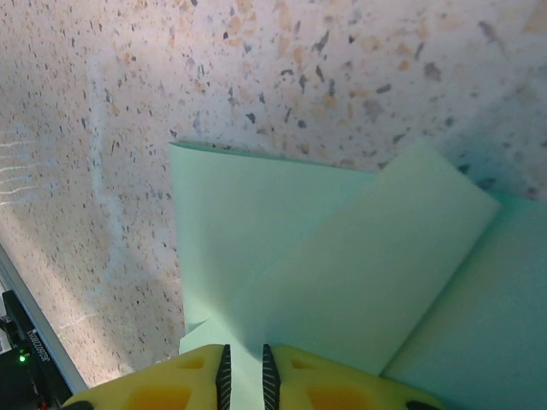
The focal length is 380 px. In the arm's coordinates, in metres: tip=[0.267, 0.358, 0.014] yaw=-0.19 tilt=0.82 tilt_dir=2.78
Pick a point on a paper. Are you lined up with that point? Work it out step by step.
Paper: pixel (336, 267)
Where the gripper would land if lowered straight down: (268, 349)
Gap right in the picture ≈ 0.020 m
Gap up in the picture ≈ 0.030 m
Picture right, in the arm's axes = (cos(yaw), sin(yaw)) = (cos(-0.19), sin(-0.19)) = (0.982, -0.189)
Picture up, in the arm's axes = (-sin(yaw), cos(yaw)) = (0.189, 0.982)
Move = gap right * picture right + gap up * picture up = 0.020 * (0.982, -0.189) + 0.030 * (0.189, 0.982) = (0.025, 0.026) m
Goal = tip + move = (0.267, 0.358) + (0.025, 0.026) = (0.292, 0.384) m
Length of the move = sqrt(0.025^2 + 0.026^2) = 0.036 m
Lined up (within 0.02 m)? 0.036 >= 0.02, so no
